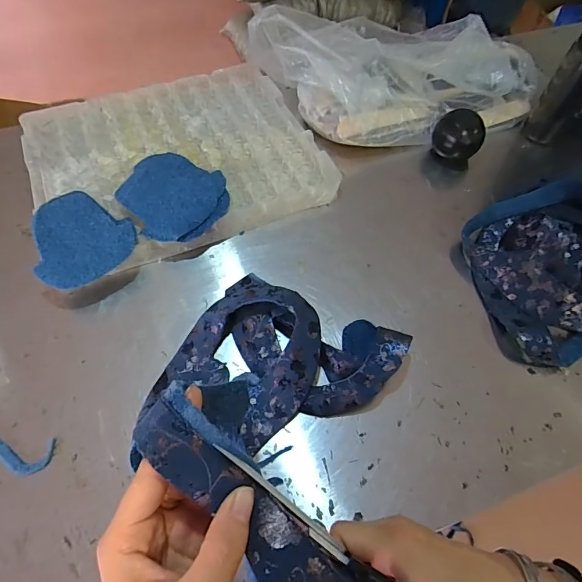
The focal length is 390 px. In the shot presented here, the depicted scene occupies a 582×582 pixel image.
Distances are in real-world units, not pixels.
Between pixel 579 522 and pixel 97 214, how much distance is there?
1893mm

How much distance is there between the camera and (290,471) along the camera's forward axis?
417 mm

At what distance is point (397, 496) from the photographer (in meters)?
0.409

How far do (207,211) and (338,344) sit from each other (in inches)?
10.55

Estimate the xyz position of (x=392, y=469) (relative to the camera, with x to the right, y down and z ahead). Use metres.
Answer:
(0.110, 0.195, 0.421)

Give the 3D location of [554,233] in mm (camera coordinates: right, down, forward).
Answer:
(356, -77, 523)

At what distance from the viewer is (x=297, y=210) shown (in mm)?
612

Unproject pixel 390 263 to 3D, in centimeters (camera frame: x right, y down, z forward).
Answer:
(14.5, -4.0, 56.1)

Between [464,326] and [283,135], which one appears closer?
[464,326]

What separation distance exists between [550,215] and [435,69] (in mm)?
343

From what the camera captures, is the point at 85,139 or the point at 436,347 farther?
the point at 85,139

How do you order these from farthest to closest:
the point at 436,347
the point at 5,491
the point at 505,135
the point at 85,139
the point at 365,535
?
the point at 505,135
the point at 85,139
the point at 436,347
the point at 5,491
the point at 365,535

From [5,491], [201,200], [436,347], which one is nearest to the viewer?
[5,491]

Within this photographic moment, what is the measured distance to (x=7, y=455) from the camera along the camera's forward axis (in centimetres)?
41.9

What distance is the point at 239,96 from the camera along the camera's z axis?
0.753 meters

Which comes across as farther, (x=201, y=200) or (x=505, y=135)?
(x=505, y=135)

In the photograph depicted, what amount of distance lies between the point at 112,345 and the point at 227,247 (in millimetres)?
205

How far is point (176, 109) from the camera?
0.722 meters

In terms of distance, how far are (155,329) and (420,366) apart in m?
0.342

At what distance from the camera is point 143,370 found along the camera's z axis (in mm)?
472

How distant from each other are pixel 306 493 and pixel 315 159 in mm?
491

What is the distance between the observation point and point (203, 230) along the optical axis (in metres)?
0.551

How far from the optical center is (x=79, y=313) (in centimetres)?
51.5
